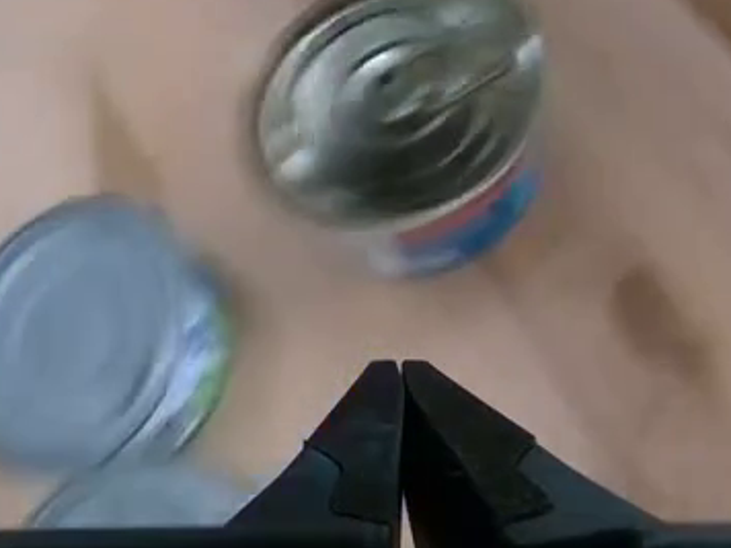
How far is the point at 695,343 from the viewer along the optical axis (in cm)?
17.7

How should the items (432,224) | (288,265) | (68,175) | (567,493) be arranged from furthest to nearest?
(68,175) > (288,265) > (432,224) > (567,493)

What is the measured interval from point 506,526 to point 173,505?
13.1 centimetres

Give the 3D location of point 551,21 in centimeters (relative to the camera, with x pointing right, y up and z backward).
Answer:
(6.3, 8.5, -22.5)

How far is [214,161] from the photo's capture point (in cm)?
24.5

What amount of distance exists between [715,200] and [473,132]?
0.252 ft

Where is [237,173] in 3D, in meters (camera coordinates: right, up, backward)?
(-0.047, 0.037, -0.240)

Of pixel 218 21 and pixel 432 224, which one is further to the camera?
pixel 218 21

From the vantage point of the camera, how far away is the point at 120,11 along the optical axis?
289mm

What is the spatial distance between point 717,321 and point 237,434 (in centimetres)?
14.1

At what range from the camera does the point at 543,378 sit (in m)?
0.18

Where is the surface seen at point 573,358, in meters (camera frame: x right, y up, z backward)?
(0.057, -0.023, -0.185)

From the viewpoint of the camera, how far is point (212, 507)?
0.544 ft

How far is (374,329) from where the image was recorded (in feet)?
0.67

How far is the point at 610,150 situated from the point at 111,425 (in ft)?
0.55

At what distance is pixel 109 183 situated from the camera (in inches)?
10.08

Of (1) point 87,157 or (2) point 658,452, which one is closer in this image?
(2) point 658,452

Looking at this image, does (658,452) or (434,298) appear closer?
(658,452)

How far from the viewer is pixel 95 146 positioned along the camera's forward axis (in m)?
0.27

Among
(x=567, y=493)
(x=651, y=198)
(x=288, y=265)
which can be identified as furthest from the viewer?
(x=288, y=265)

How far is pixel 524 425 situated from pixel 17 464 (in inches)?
5.63

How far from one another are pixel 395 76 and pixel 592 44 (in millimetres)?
83

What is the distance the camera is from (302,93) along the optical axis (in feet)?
0.60
